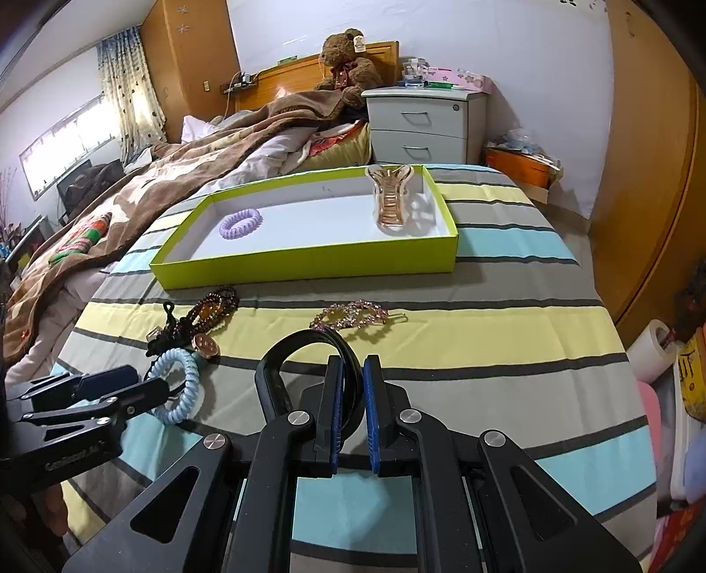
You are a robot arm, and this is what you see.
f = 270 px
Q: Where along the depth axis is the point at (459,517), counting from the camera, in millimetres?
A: Approx. 38 mm
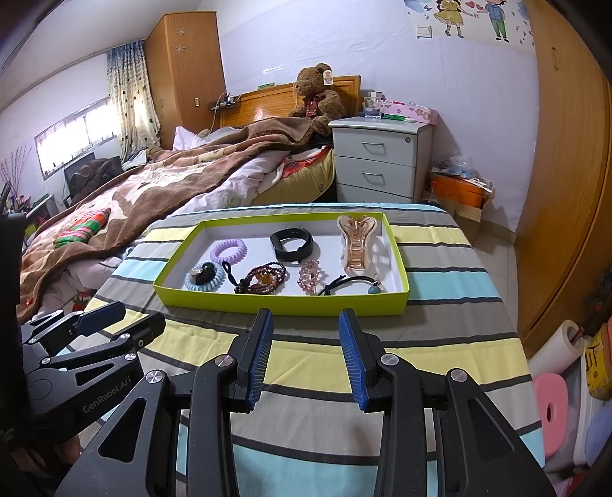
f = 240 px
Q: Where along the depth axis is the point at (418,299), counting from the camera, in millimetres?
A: Approx. 224 mm
